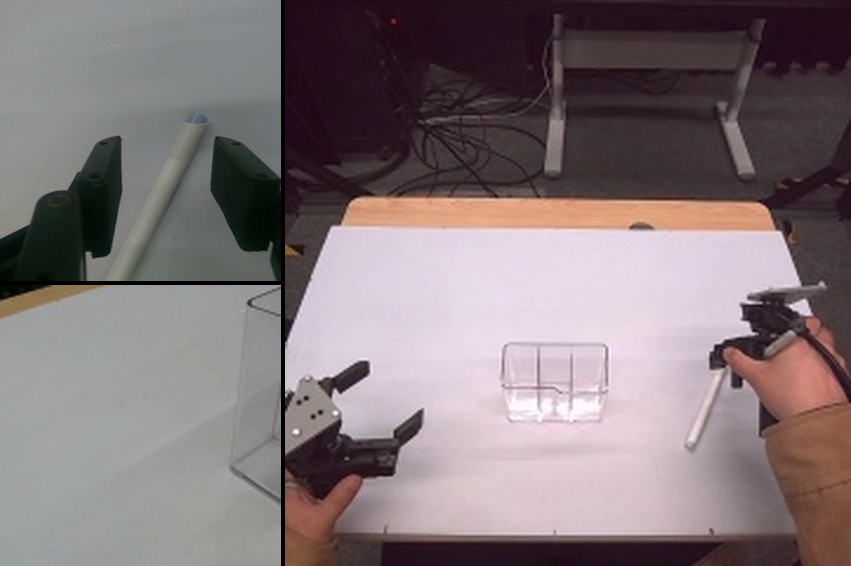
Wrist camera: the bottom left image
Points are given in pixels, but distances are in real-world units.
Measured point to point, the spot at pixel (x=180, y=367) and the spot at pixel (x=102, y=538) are 18 centimeters apart.
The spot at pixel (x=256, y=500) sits 25 centimeters from the camera.
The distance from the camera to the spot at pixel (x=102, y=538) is 23 centimeters.
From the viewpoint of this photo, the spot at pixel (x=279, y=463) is 24 centimeters away.
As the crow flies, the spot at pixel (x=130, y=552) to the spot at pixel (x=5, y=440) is 13 centimeters.
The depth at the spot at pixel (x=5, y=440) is 30 centimeters.
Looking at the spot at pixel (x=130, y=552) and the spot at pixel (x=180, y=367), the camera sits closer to the spot at pixel (x=130, y=552).
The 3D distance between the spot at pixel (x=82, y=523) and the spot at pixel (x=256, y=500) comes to 10 centimeters.
